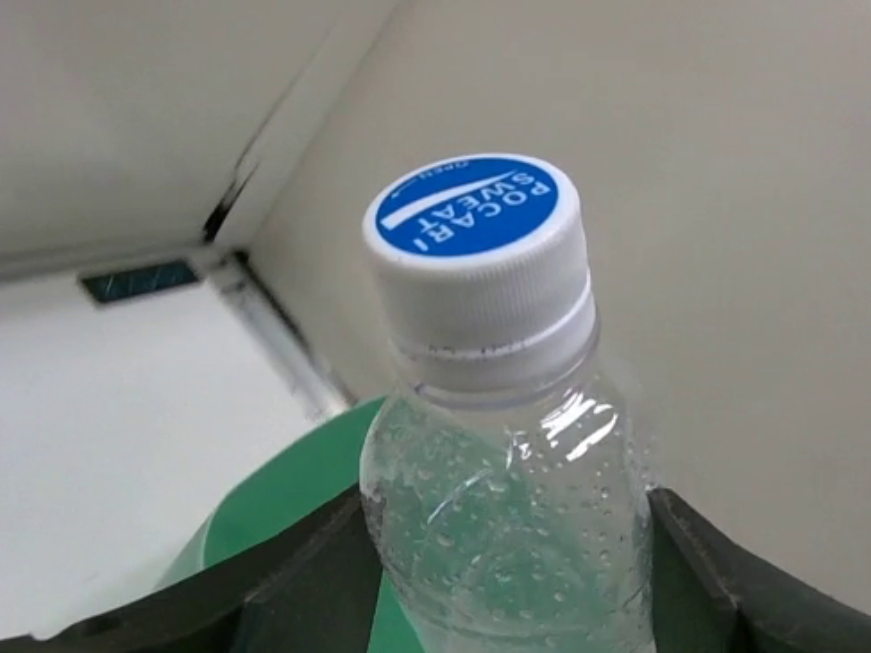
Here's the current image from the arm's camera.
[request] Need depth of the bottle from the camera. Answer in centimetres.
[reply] Around 11.6 cm
